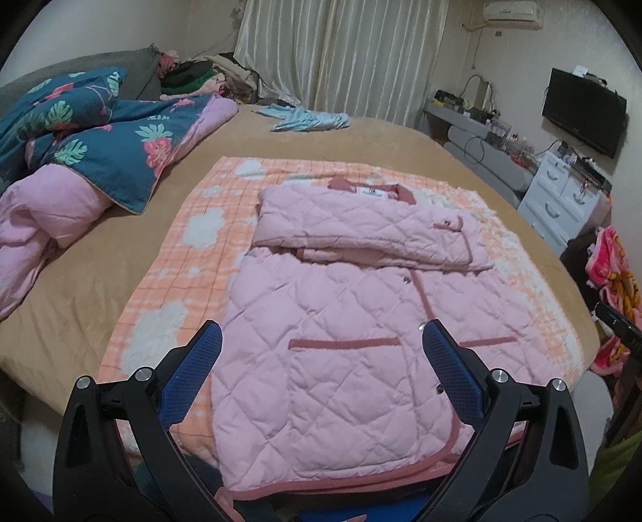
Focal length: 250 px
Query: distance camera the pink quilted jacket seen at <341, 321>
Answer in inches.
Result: 12.5
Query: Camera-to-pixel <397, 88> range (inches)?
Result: 91.3
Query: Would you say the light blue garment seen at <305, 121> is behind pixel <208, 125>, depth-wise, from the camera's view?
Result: yes
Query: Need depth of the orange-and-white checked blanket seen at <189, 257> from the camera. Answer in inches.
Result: 16.3
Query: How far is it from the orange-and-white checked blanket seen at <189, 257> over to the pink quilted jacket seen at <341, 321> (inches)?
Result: 11.9
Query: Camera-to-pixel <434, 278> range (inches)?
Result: 16.7
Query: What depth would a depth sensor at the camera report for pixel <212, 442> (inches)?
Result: 7.9
